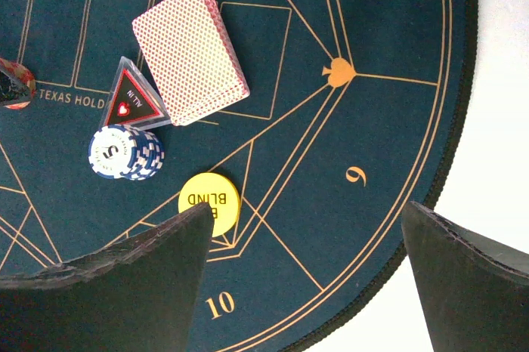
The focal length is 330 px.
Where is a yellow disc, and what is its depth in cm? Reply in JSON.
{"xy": [209, 189], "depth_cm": 25.2}
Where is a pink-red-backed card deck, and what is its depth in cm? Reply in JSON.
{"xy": [178, 29], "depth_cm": 25.1}
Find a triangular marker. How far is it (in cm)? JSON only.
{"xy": [134, 108], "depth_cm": 26.3}
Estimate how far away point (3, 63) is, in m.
0.274
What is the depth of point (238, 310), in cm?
25.1
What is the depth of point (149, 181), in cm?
26.9
